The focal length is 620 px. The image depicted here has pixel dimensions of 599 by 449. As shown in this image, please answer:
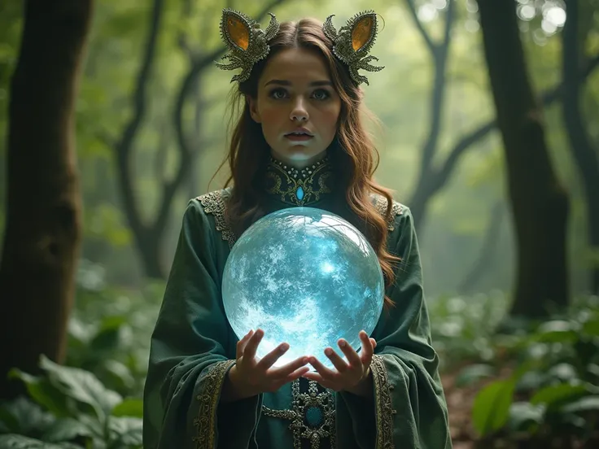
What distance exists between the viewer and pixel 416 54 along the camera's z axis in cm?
1677

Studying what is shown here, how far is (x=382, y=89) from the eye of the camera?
1850 centimetres

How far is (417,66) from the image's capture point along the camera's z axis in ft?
42.7

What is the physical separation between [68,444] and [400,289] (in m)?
1.75

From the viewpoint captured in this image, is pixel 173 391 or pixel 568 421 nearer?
pixel 173 391

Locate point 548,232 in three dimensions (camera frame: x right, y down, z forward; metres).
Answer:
(2.19, 0.07, 5.41)

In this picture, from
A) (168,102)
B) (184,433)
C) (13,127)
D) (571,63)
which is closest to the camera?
(184,433)

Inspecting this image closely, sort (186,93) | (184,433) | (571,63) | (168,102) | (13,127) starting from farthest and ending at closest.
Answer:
(168,102) > (186,93) > (571,63) > (13,127) > (184,433)

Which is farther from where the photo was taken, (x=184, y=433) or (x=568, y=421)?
(x=568, y=421)

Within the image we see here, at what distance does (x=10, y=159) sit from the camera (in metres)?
3.31

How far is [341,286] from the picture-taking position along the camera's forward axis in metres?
1.48

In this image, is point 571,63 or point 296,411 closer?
point 296,411

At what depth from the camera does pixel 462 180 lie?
22047 millimetres

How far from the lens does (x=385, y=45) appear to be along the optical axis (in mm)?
16500

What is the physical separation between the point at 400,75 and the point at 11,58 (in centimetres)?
1070

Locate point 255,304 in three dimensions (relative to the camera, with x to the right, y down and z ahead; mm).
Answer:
(-107, 194, 1493)

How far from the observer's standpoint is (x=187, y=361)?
1.77m

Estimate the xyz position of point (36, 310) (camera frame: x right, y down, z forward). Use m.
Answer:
(-1.39, 0.45, 3.25)

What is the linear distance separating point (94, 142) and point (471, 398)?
5.51m

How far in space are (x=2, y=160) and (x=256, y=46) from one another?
17.1 metres

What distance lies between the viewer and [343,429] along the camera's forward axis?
70.7 inches

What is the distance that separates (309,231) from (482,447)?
262 cm

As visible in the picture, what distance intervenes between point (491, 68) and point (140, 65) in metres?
7.14
